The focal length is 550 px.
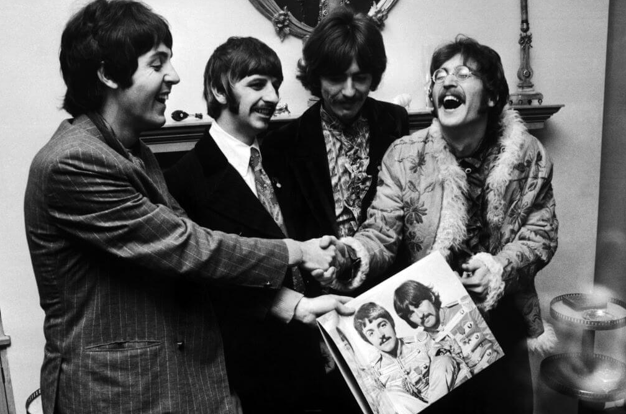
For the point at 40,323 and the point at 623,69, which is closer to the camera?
the point at 40,323

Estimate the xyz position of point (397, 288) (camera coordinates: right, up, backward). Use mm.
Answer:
(179, -172, -1148)

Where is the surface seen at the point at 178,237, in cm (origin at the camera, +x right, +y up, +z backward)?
(-26, -6, -106)

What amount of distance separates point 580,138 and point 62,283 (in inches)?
74.0

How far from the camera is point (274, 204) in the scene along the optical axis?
144cm

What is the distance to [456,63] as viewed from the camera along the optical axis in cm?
134

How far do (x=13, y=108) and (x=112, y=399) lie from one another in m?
0.94

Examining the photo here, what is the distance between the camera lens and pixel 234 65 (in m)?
1.36

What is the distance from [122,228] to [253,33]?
0.92 meters

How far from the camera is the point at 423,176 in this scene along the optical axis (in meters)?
1.40

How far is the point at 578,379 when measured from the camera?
1.92m

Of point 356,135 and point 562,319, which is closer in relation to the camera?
point 356,135

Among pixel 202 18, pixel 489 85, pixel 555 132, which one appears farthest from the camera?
pixel 555 132

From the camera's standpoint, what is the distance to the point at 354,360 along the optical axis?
3.63 ft

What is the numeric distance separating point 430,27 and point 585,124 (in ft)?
2.42

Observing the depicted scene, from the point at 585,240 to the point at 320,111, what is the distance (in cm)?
129

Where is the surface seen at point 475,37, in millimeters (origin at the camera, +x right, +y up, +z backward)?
(573, 597, -1953)

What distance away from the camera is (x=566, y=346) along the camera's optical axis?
2.30 meters

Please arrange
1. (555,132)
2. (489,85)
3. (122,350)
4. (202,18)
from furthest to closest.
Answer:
(555,132), (202,18), (489,85), (122,350)

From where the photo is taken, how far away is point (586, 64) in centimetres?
206

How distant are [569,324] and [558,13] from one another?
1.12m

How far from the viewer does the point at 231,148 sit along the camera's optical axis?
54.3 inches

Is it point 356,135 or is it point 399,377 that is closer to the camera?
point 399,377
